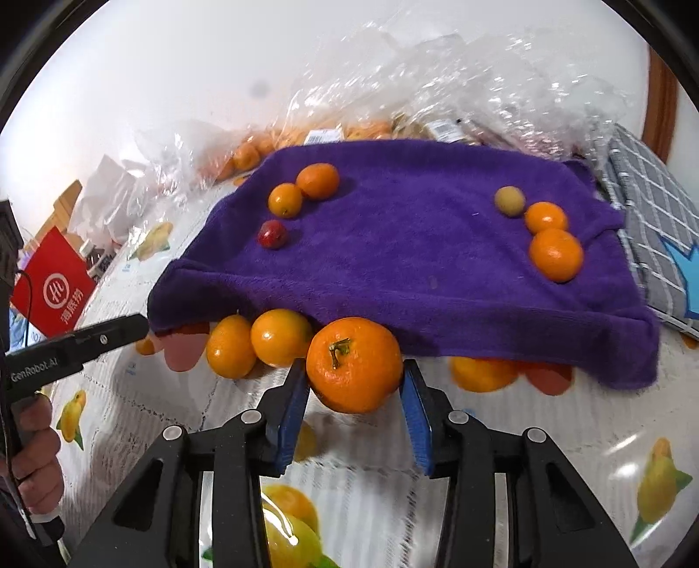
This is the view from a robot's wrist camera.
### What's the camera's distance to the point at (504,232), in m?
0.182 m

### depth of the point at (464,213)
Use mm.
203 mm

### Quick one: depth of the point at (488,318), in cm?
11.6 cm

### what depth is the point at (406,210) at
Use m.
0.217 m

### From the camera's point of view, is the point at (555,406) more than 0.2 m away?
No

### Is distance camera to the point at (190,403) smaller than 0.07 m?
No

